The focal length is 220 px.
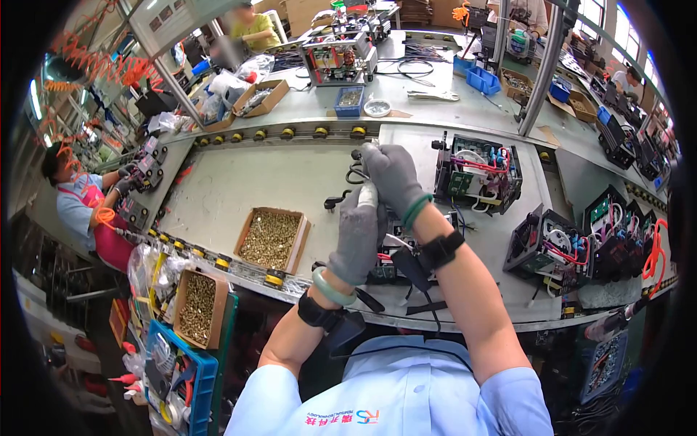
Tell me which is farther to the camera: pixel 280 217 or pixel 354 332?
pixel 280 217

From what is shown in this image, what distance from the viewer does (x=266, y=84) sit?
0.994 metres

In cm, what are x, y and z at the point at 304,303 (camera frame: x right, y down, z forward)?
(-5.6, 12.5, 28.5)

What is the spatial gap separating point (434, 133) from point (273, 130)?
0.634m

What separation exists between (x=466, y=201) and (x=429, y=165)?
0.541 feet

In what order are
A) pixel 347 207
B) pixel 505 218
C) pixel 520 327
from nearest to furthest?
pixel 347 207 → pixel 520 327 → pixel 505 218

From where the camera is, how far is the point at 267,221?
698 mm

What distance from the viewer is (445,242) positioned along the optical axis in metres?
0.252

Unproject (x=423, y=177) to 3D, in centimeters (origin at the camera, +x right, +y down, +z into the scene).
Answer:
(22.7, -10.1, 61.1)

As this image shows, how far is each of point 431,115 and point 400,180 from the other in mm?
571

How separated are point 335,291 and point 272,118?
0.853m

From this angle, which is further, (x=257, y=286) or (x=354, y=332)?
(x=257, y=286)

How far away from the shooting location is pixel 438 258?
0.851 feet

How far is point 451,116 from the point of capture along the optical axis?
2.236ft

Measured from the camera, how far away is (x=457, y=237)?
0.252m

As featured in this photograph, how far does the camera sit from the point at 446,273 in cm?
25.5

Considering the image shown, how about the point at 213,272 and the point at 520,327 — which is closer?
the point at 520,327

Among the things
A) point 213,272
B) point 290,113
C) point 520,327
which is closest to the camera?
point 520,327

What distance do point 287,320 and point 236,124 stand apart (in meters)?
0.971

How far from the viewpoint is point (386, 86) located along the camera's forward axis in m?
0.845

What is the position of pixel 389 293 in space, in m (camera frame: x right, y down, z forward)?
(0.101, 0.185, 0.480)

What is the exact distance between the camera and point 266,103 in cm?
86.0

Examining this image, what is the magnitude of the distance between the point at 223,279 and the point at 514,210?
848 mm
